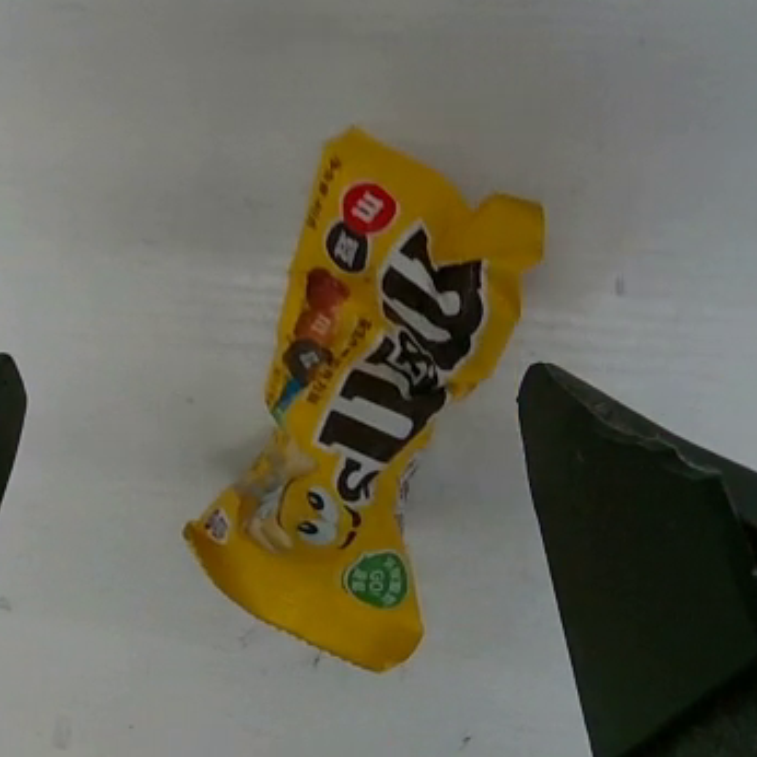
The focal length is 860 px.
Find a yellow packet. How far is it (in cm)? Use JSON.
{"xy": [403, 296], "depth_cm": 18.5}
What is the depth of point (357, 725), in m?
0.260
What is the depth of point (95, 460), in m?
0.246
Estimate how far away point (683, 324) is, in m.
0.204
